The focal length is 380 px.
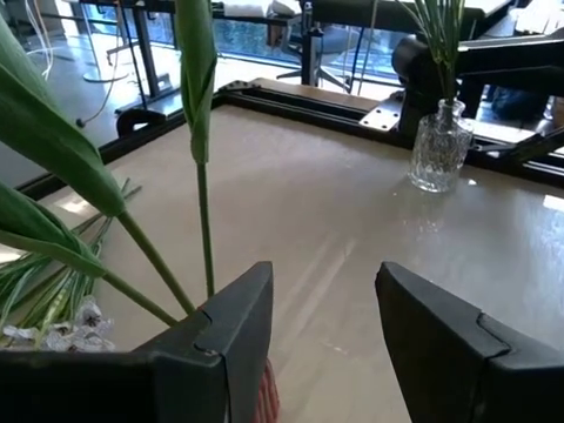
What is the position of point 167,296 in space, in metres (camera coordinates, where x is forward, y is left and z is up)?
(0.356, 0.108, -0.080)

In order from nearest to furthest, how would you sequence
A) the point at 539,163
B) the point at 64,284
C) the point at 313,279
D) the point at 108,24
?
1. the point at 64,284
2. the point at 313,279
3. the point at 539,163
4. the point at 108,24

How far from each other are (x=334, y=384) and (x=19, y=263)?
31.2cm

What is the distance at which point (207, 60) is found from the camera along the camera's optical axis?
162 mm

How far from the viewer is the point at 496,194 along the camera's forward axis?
0.498m

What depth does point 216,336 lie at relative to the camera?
6.5 centimetres

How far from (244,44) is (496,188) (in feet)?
10.906

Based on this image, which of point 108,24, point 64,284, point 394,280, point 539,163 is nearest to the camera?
point 394,280

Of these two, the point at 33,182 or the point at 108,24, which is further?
the point at 108,24

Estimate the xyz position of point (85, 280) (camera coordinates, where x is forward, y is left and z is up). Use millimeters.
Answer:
(346, 180, -63)

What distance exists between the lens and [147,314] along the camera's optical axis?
339 millimetres

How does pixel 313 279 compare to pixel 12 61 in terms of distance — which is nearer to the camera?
pixel 12 61

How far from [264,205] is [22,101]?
370 mm

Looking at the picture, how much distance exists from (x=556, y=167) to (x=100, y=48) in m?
4.562

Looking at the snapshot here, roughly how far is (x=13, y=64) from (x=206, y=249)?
0.110 m

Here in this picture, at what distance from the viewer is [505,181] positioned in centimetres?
52.2

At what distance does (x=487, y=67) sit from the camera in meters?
0.503

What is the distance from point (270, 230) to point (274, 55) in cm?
323.3

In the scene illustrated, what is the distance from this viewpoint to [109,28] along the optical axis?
3984 millimetres

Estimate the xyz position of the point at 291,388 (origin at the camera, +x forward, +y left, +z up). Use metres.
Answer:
(0.285, -0.008, -0.134)

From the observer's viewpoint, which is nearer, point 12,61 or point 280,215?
point 12,61

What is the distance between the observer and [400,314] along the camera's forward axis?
0.275ft

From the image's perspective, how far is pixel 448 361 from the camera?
2.51 inches
